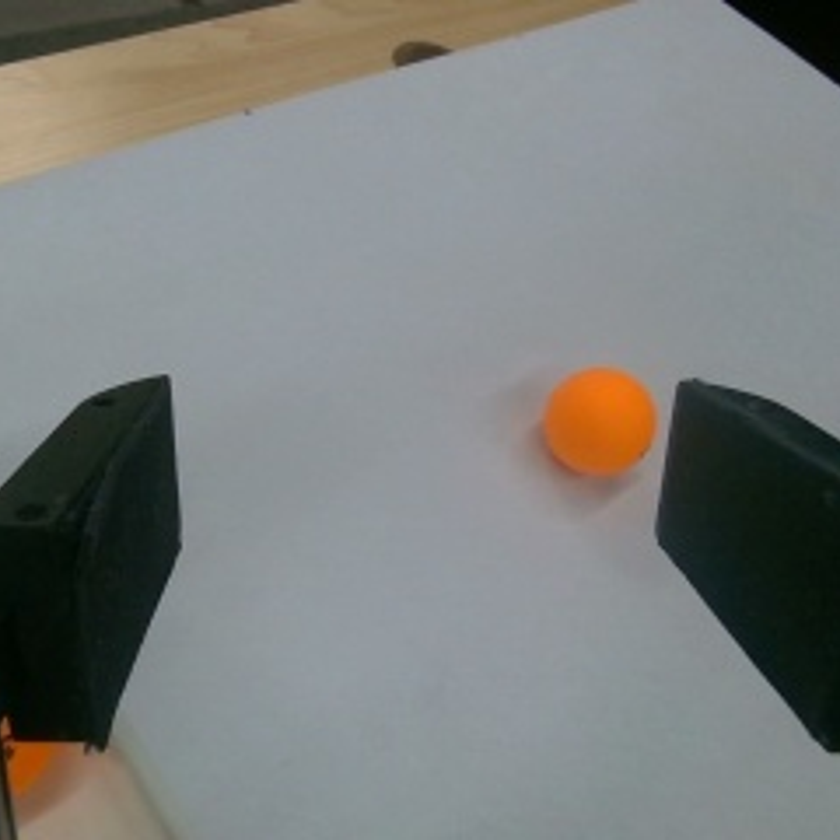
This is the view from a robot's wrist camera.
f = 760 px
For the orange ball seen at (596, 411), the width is 38 millimeters.
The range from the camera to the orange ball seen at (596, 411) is 270 millimeters.
